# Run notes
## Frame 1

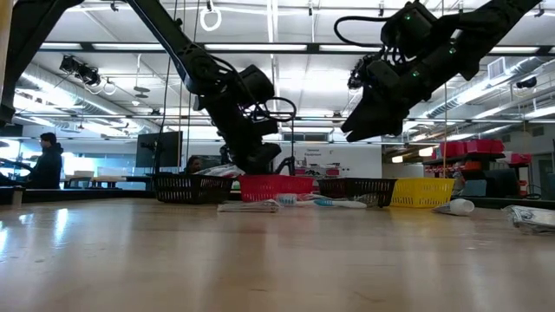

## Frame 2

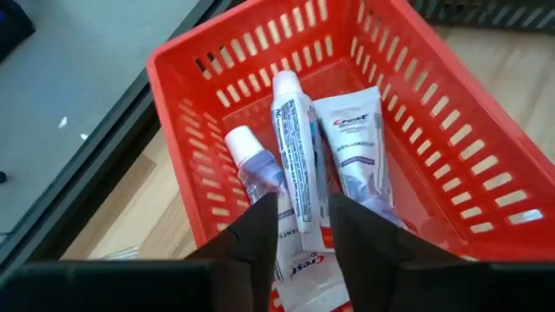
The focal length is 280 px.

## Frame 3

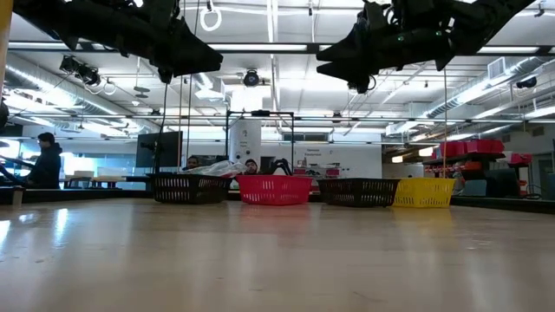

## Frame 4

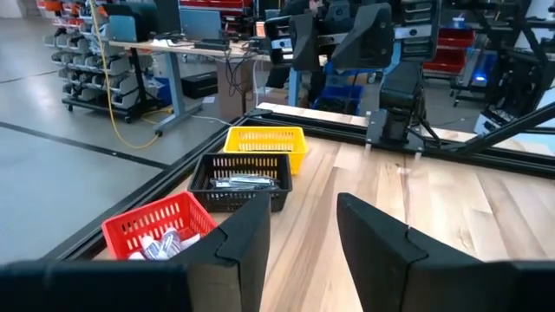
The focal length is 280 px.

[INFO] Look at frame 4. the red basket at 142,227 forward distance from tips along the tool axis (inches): 9
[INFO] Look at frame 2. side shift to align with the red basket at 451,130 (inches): right by 2
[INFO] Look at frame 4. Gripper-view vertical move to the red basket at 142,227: down
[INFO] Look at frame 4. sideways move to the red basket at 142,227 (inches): left by 8
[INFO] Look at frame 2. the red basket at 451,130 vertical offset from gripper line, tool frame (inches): up by 1
